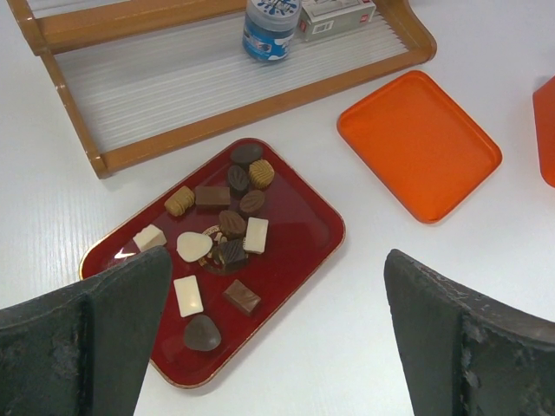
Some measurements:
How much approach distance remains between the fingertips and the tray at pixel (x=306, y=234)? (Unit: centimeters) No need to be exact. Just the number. 16
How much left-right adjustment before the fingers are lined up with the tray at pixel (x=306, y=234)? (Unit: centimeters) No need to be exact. 2 right
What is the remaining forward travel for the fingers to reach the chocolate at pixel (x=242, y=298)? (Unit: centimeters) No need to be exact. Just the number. 8
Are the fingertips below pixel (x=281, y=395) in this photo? no
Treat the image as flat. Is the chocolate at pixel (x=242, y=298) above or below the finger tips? below
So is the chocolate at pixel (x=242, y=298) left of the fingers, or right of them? left
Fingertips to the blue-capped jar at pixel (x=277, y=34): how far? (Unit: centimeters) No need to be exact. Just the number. 38
